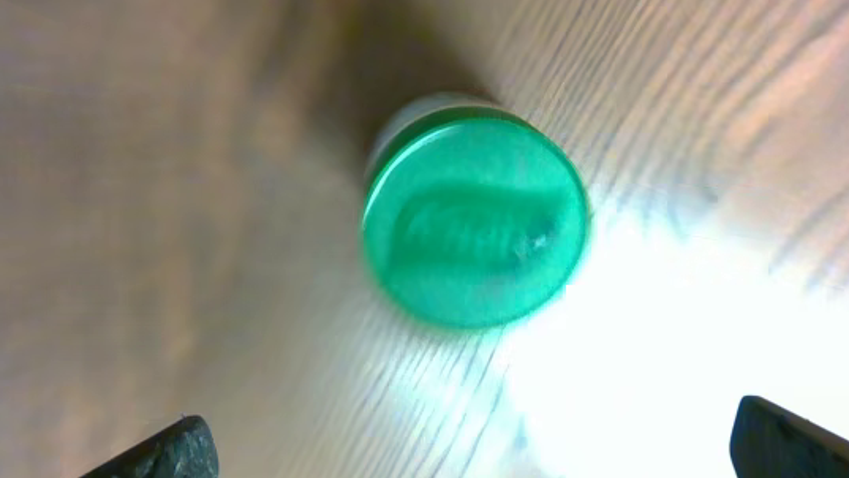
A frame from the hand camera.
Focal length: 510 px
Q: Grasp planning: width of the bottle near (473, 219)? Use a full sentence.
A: From the image, the width of the bottle near (473, 219) is estimated at 6.6 centimeters.
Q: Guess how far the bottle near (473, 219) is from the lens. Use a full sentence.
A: The estimated depth of the bottle near (473, 219) from the camera is 14.8 centimeters.
